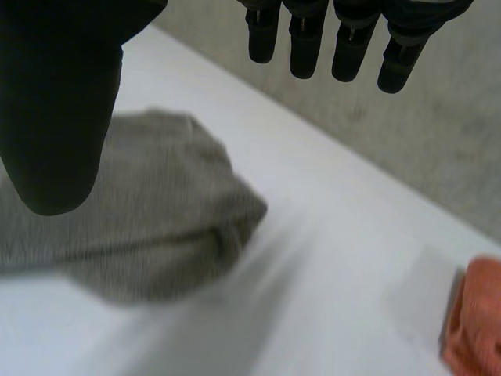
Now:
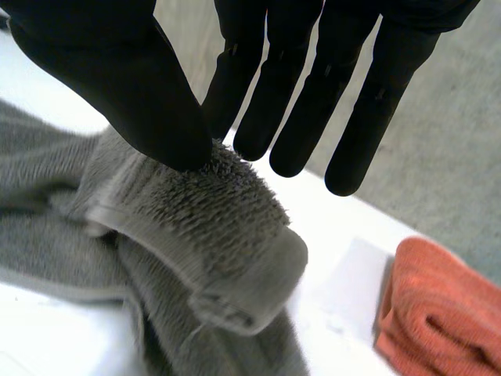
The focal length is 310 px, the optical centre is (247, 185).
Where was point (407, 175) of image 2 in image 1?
[487, 183]
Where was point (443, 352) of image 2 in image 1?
out of view
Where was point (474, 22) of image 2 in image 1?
out of view
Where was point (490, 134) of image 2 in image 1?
out of view
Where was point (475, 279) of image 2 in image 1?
out of view
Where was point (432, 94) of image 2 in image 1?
out of view
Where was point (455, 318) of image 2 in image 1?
out of view
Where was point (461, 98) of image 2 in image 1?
out of view
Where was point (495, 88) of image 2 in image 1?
out of view
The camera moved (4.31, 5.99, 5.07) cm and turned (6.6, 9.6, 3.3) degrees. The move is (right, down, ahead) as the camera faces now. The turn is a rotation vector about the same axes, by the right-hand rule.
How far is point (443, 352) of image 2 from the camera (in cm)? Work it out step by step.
In image 1: out of view, so can't triangulate
Depth ≈ 22.8 cm
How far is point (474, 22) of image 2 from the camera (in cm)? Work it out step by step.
In image 1: out of view, so can't triangulate
Depth ≈ 47.3 cm
